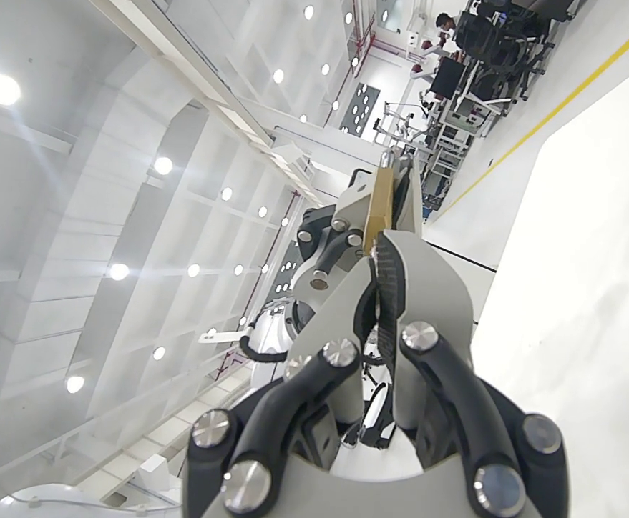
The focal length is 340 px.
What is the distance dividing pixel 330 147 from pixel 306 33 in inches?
81.63

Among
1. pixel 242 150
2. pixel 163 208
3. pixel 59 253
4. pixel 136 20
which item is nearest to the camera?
pixel 136 20

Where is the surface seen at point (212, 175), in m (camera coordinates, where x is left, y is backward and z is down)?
(1.313, -4.692, -1.130)

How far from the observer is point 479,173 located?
161.16 inches

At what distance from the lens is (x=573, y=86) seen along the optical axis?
2.172 m

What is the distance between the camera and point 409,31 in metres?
5.763

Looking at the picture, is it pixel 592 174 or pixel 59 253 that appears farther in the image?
pixel 59 253

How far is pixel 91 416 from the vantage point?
427.0cm

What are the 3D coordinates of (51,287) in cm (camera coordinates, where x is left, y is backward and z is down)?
(230.9, -322.4, 24.5)

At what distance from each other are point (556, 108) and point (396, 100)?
4.238m

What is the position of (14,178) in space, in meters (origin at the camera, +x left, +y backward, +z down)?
(2.231, -2.690, -0.600)

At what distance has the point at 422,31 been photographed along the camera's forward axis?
563.9 centimetres

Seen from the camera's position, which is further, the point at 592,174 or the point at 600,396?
the point at 592,174

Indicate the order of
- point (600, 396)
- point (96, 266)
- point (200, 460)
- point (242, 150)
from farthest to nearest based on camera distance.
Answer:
point (242, 150) → point (96, 266) → point (600, 396) → point (200, 460)

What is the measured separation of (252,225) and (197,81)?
3.011 metres

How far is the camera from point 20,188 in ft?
9.021

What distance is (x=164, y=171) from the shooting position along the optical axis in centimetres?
391.7

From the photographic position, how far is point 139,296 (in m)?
4.317

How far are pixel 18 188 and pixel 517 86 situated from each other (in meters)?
4.812

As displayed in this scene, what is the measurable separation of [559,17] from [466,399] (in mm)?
4185

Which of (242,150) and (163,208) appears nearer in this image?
(163,208)

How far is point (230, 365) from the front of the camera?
649.7 cm

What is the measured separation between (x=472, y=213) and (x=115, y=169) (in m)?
3.717
